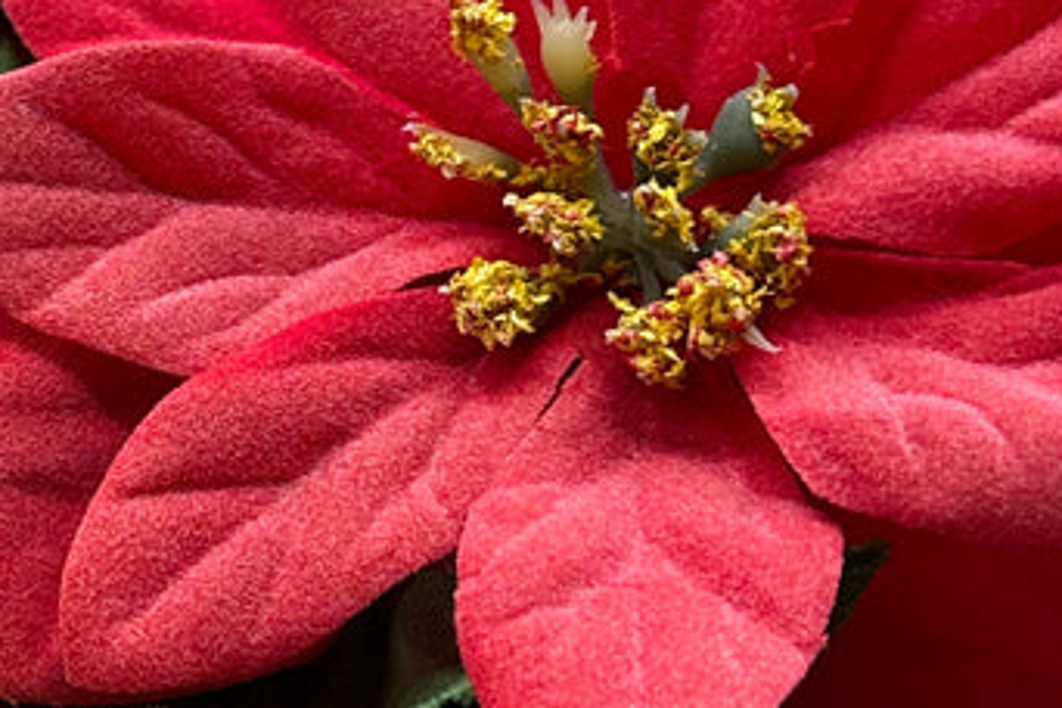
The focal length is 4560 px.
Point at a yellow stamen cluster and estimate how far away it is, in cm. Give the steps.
Position in the image: (610, 218)
Edge pixels: (451, 51), (774, 315)
Size in pixels = √((774 - 451)² + (315 - 51)²) = 417 px
Real size ≈ 2.4 cm
Depth = focal length × real size / size in pixels = 4560 × 2.4 / 417 = 26.2 cm
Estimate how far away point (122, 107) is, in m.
0.269
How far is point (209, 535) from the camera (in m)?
0.261
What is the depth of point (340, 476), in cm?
26.1
